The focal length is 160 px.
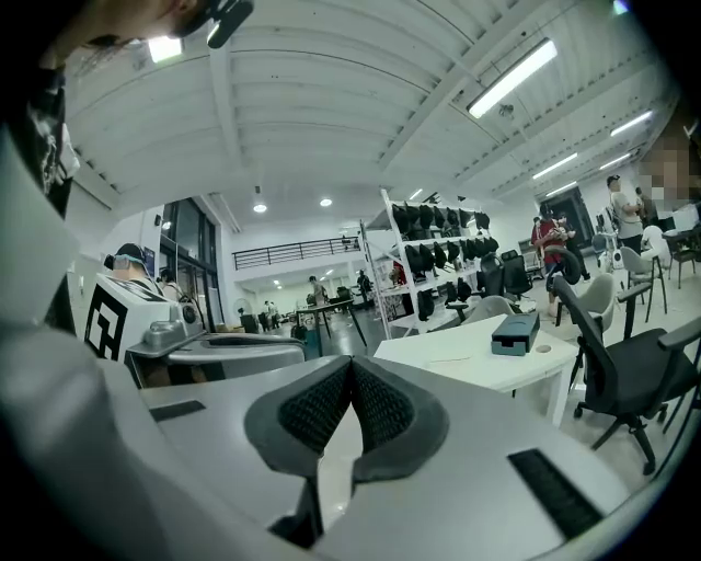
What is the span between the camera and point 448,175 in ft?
9.600

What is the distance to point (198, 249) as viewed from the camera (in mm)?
4391

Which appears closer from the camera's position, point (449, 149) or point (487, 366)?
point (487, 366)

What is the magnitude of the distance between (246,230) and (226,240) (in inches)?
40.67

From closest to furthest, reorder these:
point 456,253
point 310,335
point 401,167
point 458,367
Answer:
point 458,367
point 456,253
point 401,167
point 310,335

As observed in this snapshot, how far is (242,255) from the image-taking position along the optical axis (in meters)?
6.547

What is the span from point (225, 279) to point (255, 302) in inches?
61.09

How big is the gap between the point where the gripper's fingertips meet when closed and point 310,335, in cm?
320.7

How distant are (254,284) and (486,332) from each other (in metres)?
7.469

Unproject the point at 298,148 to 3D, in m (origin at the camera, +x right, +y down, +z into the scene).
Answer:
(-0.670, -1.601, 1.711)

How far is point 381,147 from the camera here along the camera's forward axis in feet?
6.499

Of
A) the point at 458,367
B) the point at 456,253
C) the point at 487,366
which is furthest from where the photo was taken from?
the point at 456,253

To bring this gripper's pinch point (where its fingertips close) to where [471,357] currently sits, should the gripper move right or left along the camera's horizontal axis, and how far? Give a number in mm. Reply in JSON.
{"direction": "right", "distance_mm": 490}

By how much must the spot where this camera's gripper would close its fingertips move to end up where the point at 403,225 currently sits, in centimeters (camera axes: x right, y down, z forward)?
(49.1, -54.3, 138.6)

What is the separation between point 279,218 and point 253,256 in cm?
209.0

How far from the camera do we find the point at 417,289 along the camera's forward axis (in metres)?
1.435

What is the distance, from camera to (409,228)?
5.101ft

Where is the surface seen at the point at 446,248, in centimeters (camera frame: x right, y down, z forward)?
(107.3, -33.0, 173.6)

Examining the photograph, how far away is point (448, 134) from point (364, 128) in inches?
51.14

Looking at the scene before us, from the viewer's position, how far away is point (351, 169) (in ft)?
7.491

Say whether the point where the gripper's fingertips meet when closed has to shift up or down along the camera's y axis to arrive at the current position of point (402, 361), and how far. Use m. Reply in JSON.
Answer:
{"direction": "down", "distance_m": 0.350}

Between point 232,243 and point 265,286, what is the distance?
2.598 metres

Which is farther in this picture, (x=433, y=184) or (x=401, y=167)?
(x=433, y=184)

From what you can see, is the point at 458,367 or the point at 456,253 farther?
the point at 456,253

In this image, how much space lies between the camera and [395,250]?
1645 millimetres

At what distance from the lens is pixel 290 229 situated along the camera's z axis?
7051mm

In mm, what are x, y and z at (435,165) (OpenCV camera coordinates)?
(1533, -2053, 2548)
